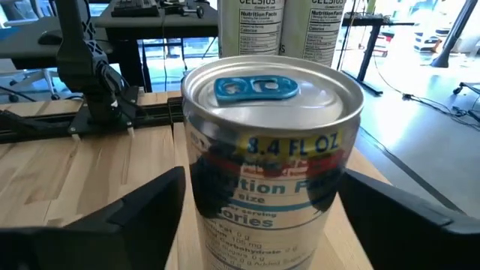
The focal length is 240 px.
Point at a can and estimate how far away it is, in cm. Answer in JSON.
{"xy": [250, 18], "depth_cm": 19.1}
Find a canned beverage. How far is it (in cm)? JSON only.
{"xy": [272, 106], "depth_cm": 5.8}
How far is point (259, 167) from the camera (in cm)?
5.7
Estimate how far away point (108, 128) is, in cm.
51.1
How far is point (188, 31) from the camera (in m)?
0.86
